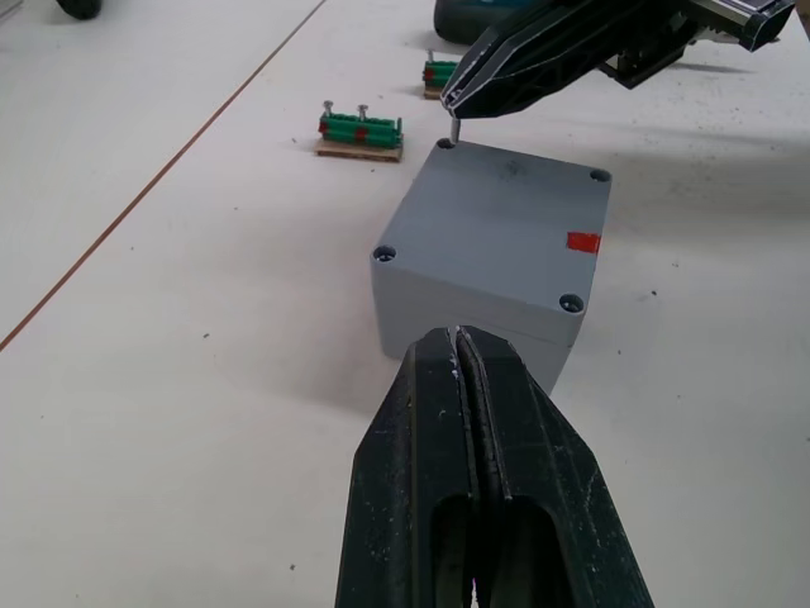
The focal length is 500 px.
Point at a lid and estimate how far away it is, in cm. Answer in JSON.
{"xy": [501, 236], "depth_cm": 17.5}
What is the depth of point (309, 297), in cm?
23.0
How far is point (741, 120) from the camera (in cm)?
31.0
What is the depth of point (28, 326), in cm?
22.3
